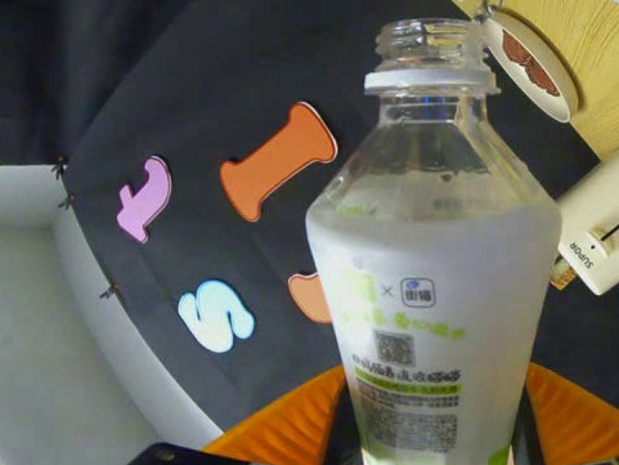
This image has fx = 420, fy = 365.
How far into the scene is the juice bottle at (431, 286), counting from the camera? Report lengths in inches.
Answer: 3.1 in
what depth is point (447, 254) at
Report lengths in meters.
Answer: 0.075 m
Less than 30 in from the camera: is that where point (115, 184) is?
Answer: no
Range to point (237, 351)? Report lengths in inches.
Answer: 41.4 in
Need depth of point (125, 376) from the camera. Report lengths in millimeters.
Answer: 2019 mm
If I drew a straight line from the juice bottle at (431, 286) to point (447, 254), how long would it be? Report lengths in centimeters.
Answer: 0.8 cm
